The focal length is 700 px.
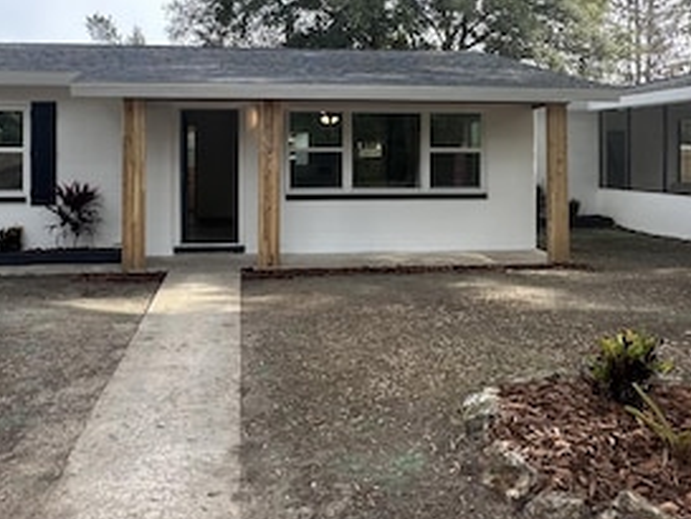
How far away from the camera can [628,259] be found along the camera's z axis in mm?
9989

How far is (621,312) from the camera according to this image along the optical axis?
6739 mm

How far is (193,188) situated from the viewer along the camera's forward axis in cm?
985

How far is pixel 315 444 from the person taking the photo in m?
3.82

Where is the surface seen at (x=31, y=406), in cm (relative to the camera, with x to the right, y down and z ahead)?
(-189, 84, 426)

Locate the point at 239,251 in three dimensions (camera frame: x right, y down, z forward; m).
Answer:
(-1.51, -0.17, 9.81)

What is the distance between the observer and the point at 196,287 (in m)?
7.68

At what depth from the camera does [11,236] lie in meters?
8.89

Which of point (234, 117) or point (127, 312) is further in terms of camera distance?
point (234, 117)

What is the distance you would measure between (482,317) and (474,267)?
2707 millimetres

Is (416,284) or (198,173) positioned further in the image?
(198,173)

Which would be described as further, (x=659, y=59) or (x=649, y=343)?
(x=659, y=59)

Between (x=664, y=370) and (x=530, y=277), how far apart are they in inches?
190

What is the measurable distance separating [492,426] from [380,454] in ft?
1.96

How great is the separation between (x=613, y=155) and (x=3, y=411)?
1242cm

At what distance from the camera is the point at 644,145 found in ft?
41.8

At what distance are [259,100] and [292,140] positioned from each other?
127 centimetres

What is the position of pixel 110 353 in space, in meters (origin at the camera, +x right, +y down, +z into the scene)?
(-1.79, 0.66, 5.35)

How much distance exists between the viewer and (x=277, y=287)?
789cm

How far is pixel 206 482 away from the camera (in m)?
3.41

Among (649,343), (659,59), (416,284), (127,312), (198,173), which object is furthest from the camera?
(659,59)

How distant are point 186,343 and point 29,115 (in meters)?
5.04

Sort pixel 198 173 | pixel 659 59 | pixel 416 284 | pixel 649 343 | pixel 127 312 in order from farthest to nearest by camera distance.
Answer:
pixel 659 59, pixel 198 173, pixel 416 284, pixel 127 312, pixel 649 343
